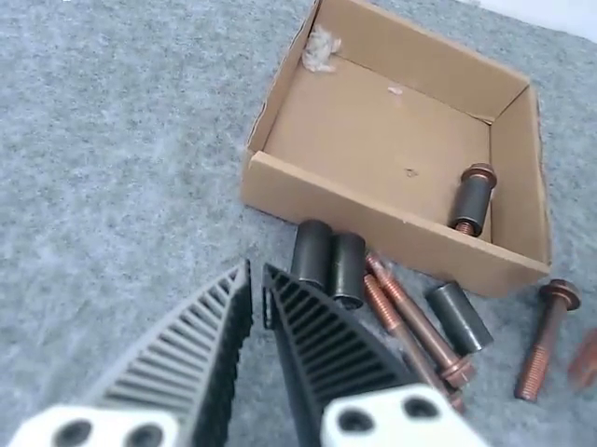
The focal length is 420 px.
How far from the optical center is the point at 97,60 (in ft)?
0.809

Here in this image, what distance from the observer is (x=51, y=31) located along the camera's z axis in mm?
249

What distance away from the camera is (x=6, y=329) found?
0.164 m

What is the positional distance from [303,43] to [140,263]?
17.3 centimetres

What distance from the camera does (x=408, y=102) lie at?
298 mm

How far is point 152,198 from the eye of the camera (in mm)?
209

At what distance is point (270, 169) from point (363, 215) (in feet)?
0.160

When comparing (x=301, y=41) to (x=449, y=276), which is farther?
(x=301, y=41)

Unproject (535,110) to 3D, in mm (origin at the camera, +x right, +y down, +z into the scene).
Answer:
(155, -75, 275)

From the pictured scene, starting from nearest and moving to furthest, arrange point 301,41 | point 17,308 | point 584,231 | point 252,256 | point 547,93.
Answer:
1. point 17,308
2. point 252,256
3. point 301,41
4. point 584,231
5. point 547,93

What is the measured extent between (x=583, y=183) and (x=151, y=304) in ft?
1.014

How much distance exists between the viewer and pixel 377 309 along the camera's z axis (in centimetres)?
20.7

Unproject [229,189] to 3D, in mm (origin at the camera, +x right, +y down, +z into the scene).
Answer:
(-36, -19, 224)

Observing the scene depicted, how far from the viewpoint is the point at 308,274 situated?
0.640ft

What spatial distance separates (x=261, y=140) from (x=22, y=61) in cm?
14.0

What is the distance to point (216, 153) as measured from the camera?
9.23 inches
